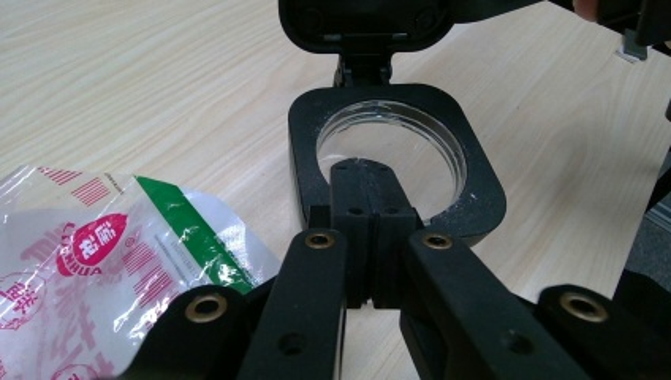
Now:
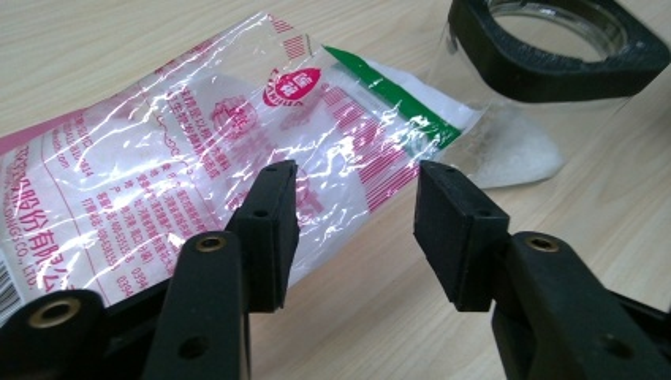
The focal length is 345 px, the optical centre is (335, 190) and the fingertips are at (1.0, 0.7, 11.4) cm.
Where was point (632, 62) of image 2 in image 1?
[458, 224]
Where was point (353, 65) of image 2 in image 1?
[165, 206]
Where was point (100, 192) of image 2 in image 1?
out of view
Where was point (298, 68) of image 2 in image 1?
[100, 216]
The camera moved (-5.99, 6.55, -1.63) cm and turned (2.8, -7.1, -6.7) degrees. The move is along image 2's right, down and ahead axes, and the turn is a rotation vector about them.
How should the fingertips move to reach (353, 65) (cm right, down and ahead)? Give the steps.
In image 1: (165, 206)
Lens distortion: small
Without the rotation = (165, 206) rotated by (-2.8, 7.1, 6.7) degrees = (213, 205)
Parallax in x = 213 - 353 = -140 px
Pixels from centre = 213 - 335 = -122 px
Depth = (focal length * move right - pixels from centre * move ahead) / parallax = (345 * (-5.99) - (-122) * (-1.63)) / (-140) = (-2066.55 - 198.86) / (-140) = -2265.41 / (-140) = 16.2 cm
Right of the camera = (x - centre x) * depth / focal length = (353 - 335) * 16.2 / 345 = 0.8 cm
Down from the camera = (y - centre y) * depth / focal length = (65 - 190) * 16.2 / 345 = -5.9 cm
Offset = (right, down, depth) - fingertips = (0.8, -5.9, 16.2) - (1.0, 0.7, 11.4) = (-0.2, -6.6, 4.8) cm
Between the fingers? no
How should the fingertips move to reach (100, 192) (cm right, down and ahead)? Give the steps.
In image 1: out of view, so can't triangulate
Estimated depth ~ 13.3 cm
Right of the camera = (x - centre x) * depth / focal length = (100 - 335) * 13.3 / 345 = -9.1 cm
Down from the camera = (y - centre y) * depth / focal length = (192 - 190) * 13.3 / 345 = 0.1 cm
Offset = (right, down, depth) - fingertips = (-9.1, 0.1, 13.3) - (1.0, 0.7, 11.4) = (-10.1, -0.6, 1.9) cm
Between the fingers? no
